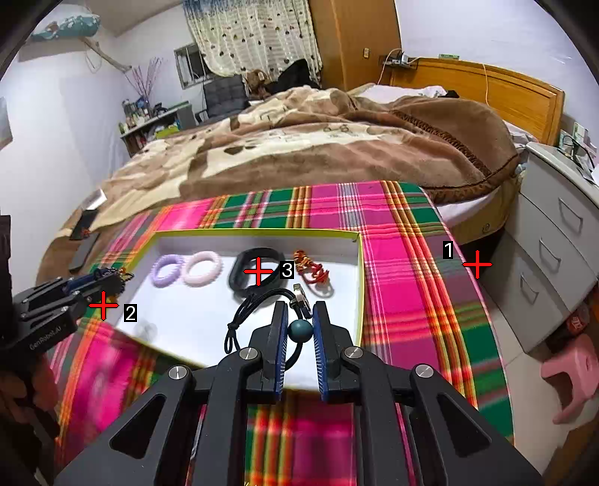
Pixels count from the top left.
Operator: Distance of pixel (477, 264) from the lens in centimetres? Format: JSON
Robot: {"estimate_cm": 70}
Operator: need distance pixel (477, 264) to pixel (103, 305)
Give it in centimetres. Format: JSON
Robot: {"estimate_cm": 107}
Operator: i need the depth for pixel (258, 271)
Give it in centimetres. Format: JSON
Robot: {"estimate_cm": 25}
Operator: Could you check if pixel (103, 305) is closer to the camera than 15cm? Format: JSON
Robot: {"estimate": false}
